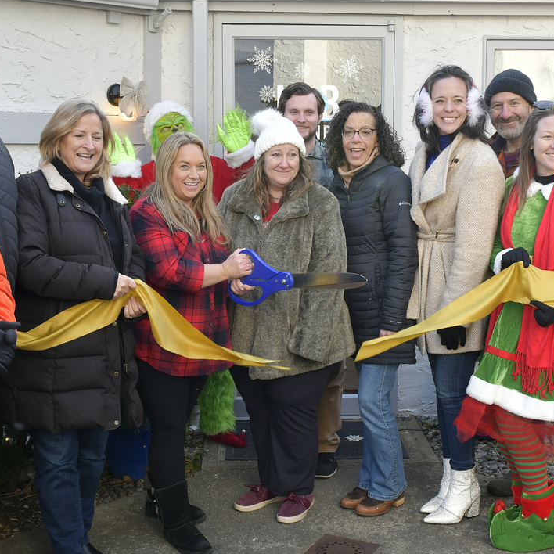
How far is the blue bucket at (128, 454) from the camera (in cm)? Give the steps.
Opposite edges: (120, 427), (120, 478)
Physical span ≈ 25.9 cm
Span in pixels = 478 - 427 = 51 px
Focal length ≈ 790 px
Depth = focal length × physical span / span in pixels = 790 × 25.9 / 51 = 401.2 cm
